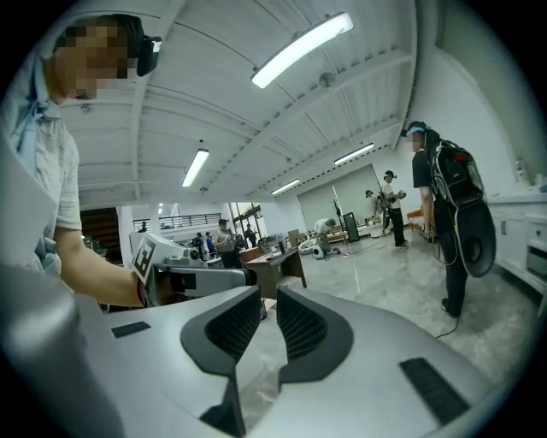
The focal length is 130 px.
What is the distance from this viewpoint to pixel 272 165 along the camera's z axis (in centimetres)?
348.4

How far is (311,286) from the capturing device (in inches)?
83.78

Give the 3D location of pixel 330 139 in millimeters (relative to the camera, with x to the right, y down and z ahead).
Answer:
(1527, -2089, 2755)

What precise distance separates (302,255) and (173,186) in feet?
15.485

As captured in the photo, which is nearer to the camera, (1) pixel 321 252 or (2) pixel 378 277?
(2) pixel 378 277

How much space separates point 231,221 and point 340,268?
187.23 inches

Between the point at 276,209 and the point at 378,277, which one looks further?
the point at 276,209

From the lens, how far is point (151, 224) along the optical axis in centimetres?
260.2

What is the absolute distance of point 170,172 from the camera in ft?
7.596

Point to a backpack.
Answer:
(453, 213)

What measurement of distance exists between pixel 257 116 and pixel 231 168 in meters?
1.325

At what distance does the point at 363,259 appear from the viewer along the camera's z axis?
243.0cm

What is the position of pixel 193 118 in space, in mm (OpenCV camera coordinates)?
(-1125, -1500, 1400)

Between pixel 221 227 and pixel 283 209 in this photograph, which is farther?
pixel 283 209

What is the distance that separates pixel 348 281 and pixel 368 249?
175.4cm

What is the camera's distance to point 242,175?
11.685 ft

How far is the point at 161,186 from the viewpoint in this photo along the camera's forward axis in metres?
2.648

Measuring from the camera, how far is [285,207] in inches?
233.42
